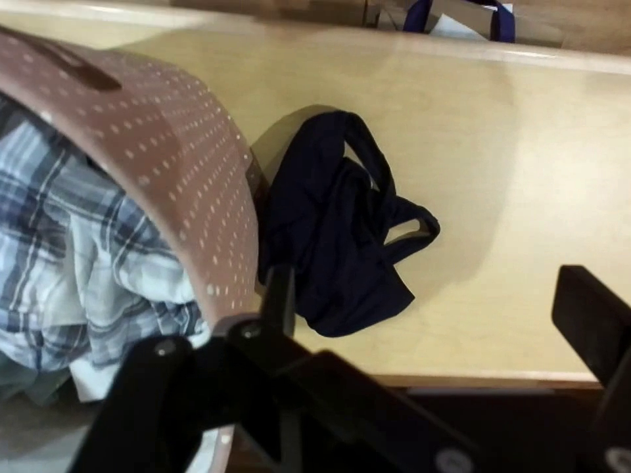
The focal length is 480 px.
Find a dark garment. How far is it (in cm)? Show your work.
Location: (329, 217)
Endpoints: (282, 162), (396, 313)
Apparent span = √((396 - 282)² + (313 - 162)²) = 189 px
Actual span ≈ 25.4 cm
Distance = focal length × actual span / apparent span = 480 × 25.4 / 189 = 64.5 cm
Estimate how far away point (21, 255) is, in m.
0.359
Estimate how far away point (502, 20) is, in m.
0.872
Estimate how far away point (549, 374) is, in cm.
82.3
